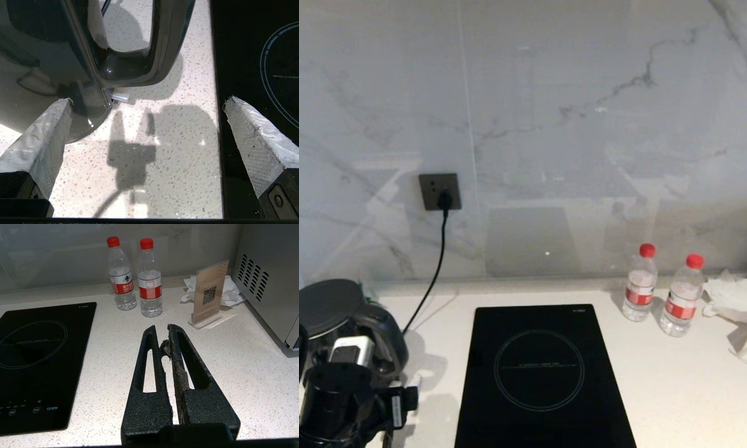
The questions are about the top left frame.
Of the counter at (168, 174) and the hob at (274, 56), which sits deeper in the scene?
the hob
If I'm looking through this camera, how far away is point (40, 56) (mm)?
~112 millimeters
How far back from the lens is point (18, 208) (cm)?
~5.8 centimeters
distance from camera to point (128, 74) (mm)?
~155 millimeters
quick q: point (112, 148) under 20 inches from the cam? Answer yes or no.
yes
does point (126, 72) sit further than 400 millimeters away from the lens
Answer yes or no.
no
